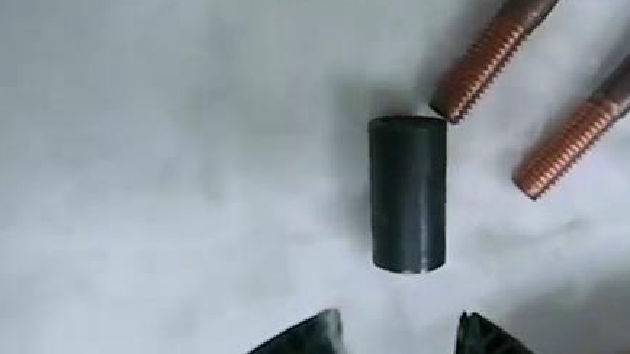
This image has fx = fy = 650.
Input: How wide is the black sleeve at (410, 193), for grasping purposes? I need it in cm.
Output: About 1.8 centimeters.
Input: How long do you think the black sleeve at (410, 193) is? I need it in cm.
Output: About 3.7 centimeters.
Input: Give me the depth of the black sleeve at (410, 193). I need it in cm.
Output: About 15.1 centimeters.
Input: What's the z-distance of the copper bolt at (547, 2) from the camera? I need it in cm.
Output: About 15.6 centimeters.
